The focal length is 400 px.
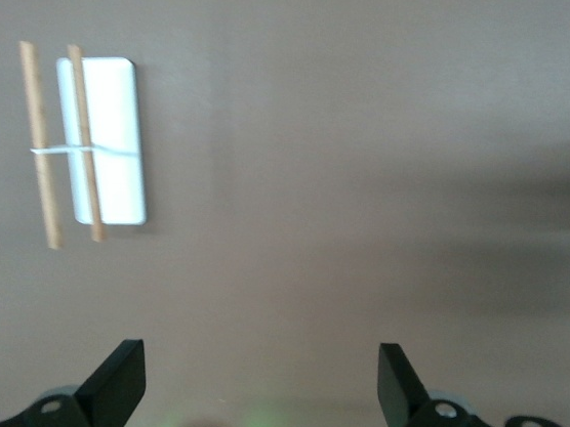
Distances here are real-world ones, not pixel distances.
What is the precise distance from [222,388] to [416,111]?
53.8cm

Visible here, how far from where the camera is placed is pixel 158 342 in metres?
0.655

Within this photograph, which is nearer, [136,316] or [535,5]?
[535,5]

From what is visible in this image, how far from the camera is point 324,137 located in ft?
1.861

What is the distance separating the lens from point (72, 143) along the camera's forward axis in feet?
1.914

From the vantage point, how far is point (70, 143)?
1.921 feet

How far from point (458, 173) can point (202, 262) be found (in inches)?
15.93

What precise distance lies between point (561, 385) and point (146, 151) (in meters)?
0.749

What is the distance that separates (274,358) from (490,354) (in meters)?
0.347

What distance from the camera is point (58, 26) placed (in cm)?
55.4

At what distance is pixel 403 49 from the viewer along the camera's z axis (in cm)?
53.6

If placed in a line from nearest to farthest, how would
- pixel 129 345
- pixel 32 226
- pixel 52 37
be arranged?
pixel 129 345 → pixel 52 37 → pixel 32 226

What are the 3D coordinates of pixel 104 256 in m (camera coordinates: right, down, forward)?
(-0.286, 0.068, 0.626)

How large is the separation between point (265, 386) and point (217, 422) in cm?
11.2

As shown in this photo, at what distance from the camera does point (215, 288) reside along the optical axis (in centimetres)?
62.8

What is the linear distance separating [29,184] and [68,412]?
613 millimetres

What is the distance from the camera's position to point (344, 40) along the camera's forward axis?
1.763ft

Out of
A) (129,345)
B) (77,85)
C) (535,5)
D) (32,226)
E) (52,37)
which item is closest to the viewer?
(129,345)

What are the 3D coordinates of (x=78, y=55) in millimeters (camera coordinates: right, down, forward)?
(-242, -185, 464)

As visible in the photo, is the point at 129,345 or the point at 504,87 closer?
the point at 129,345

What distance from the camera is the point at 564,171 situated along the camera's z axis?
558 mm

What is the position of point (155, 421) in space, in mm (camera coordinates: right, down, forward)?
(-227, 364, 690)
